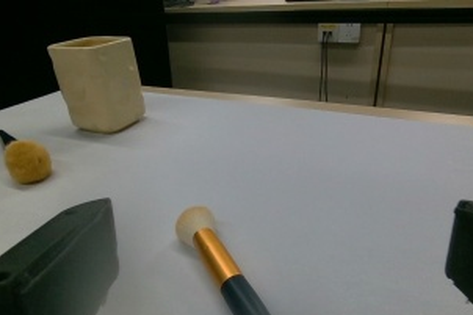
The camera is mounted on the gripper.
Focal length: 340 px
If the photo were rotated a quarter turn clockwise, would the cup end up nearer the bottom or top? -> top
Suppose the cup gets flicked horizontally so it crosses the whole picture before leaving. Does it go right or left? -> right
